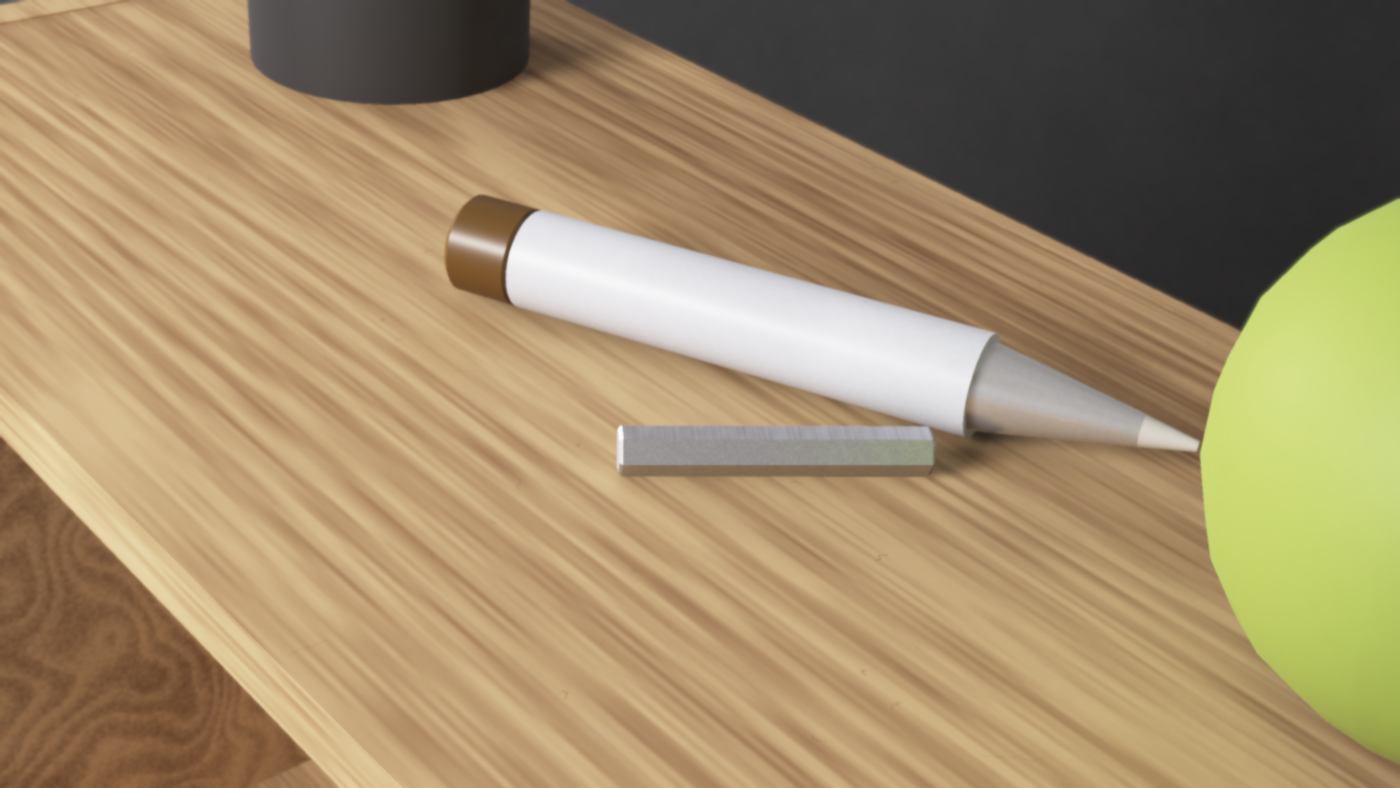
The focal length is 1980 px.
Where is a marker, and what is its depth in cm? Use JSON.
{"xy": [781, 329], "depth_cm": 30.6}
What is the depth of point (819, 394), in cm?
31.1
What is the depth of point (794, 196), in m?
0.379
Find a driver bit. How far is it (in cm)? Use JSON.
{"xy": [775, 451], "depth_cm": 29.0}
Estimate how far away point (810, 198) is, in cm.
37.9
